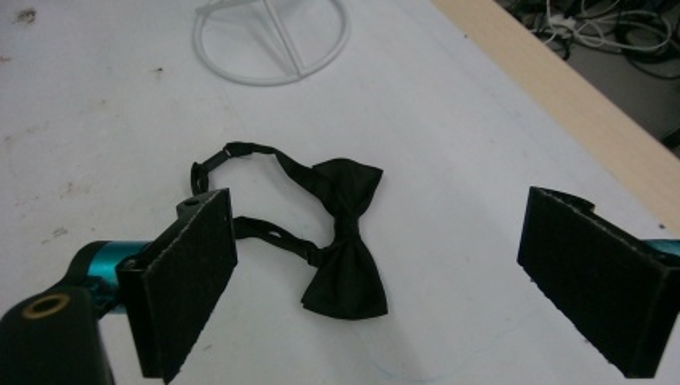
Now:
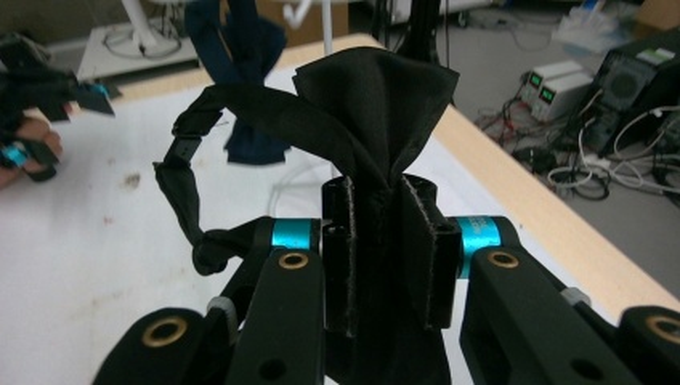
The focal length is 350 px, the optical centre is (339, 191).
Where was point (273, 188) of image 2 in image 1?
[197, 13]
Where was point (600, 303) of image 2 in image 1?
[535, 105]
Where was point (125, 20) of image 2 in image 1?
out of view
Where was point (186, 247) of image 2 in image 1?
[105, 79]
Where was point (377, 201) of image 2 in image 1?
moved
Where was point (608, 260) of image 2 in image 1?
[549, 67]
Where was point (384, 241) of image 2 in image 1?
moved
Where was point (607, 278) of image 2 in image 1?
[545, 83]
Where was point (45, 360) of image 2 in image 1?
out of view
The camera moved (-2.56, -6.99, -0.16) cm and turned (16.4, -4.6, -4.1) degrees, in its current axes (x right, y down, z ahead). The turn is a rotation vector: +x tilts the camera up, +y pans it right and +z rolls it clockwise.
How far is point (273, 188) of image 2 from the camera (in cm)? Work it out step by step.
Same point in image 1: (197, 13)
Lens distortion: small
With the camera's turn undone = (197, 13) rotated by (-16.4, 4.6, 4.1) degrees = (249, 121)
Shift in y = 121 − 188 = -67 px
Pixels from centre = 121 − 191 = -70 px
Depth = (focal length × move down − pixels from centre × move ahead) ÷ shift = (350 × (-6.99) − (-70) × (-0.16)) ÷ (-67) = (-2446.5 − 11.2) ÷ (-67) = -2457.7 ÷ (-67) = 36.7 cm
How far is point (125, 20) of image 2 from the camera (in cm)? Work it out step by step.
Same point in image 1: out of view, so can't triangulate
Estimated depth ≈ 222.0 cm
